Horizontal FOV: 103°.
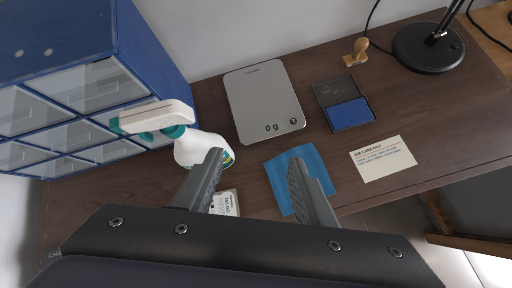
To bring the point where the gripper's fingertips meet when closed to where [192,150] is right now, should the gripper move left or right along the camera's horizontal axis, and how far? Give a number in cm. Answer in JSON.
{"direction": "left", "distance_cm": 10.9}

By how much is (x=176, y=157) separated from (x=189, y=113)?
139mm

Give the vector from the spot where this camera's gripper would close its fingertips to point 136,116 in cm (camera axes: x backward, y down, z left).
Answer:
(-9.1, -4.9, 14.7)

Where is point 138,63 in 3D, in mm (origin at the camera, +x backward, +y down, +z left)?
(-302, -118, 173)

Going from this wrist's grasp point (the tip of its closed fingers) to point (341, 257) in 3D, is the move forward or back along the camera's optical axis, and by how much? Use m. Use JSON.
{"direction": "back", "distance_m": 0.099}

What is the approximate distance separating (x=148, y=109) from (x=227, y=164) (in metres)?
0.24

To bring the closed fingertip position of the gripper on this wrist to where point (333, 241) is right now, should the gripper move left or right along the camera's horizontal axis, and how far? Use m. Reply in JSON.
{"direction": "right", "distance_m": 0.026}

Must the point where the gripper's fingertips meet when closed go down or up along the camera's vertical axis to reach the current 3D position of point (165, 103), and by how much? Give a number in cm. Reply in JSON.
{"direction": "up", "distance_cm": 6.6}

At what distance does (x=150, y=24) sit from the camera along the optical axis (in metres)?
0.42

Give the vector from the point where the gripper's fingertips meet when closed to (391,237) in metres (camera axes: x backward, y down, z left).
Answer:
(0.089, 0.019, -0.050)

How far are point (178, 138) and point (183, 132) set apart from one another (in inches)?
0.60

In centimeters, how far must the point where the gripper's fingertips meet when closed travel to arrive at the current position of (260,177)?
32.8

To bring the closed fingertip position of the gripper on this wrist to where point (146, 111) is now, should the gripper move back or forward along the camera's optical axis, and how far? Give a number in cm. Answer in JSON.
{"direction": "forward", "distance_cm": 9.1}

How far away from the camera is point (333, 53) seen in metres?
0.58

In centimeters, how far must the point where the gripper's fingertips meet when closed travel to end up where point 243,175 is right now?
33.4

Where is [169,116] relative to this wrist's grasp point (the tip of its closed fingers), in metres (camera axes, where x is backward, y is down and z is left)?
(-0.094, -0.049, 0.108)

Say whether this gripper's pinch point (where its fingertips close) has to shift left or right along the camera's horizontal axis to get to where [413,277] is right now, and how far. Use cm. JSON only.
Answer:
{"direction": "right", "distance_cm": 4.7}

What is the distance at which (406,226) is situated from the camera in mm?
1107

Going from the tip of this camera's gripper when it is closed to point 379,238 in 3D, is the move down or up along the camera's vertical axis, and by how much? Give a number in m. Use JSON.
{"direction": "down", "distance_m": 0.019}

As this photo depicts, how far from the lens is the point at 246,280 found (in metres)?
0.05
